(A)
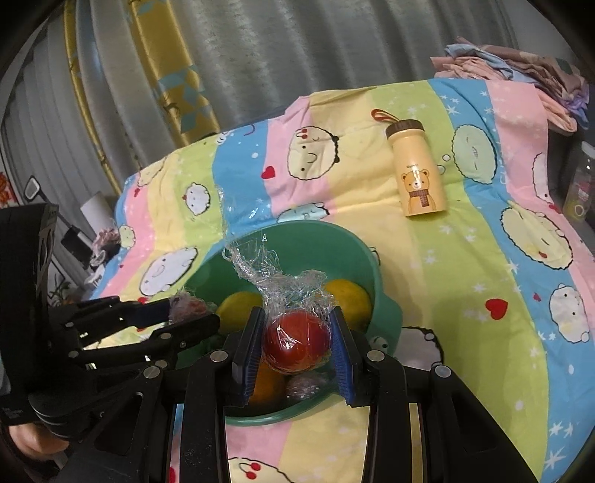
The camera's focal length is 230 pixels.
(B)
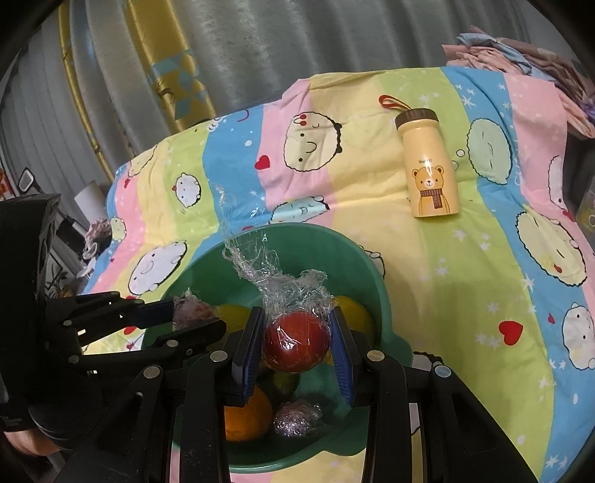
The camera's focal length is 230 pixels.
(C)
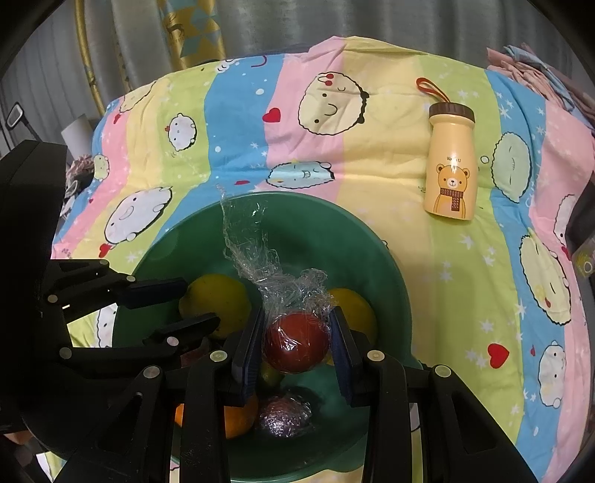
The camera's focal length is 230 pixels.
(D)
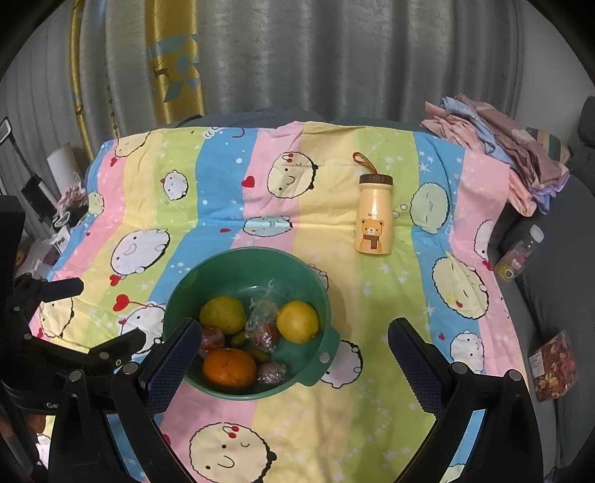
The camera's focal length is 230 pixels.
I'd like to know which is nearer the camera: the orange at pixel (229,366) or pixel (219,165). the orange at pixel (229,366)
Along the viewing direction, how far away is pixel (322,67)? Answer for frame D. 0.598 meters
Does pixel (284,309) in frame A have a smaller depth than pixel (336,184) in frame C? yes
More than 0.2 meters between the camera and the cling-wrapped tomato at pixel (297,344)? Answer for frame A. no
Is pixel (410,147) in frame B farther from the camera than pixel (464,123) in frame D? no
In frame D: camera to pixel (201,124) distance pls 0.471 meters
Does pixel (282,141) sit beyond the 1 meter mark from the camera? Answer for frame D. no
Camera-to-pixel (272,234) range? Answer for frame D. 0.461 meters
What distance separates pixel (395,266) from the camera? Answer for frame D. 0.392 meters
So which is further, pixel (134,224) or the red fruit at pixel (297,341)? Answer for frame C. pixel (134,224)
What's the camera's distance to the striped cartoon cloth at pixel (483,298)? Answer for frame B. 0.164 meters
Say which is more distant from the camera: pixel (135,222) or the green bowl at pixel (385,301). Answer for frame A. pixel (135,222)
